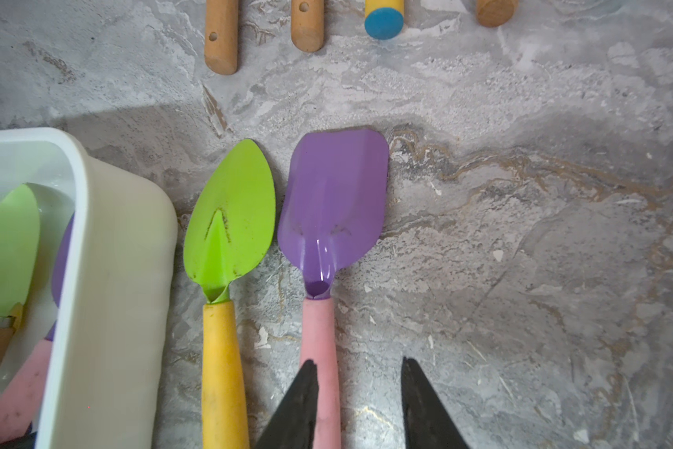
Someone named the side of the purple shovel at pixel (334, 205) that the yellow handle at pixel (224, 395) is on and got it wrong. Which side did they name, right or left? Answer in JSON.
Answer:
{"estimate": "right"}
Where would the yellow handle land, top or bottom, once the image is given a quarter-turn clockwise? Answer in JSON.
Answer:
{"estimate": "top"}
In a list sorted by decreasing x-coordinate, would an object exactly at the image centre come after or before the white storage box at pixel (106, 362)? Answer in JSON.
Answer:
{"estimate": "before"}
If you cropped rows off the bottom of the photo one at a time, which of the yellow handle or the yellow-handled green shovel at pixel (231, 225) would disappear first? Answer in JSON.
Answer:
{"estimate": "the yellow handle"}
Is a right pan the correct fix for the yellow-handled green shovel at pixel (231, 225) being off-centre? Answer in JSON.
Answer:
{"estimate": "no"}
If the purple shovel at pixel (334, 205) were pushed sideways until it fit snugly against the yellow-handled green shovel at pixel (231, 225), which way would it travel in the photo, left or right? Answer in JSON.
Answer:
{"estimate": "left"}
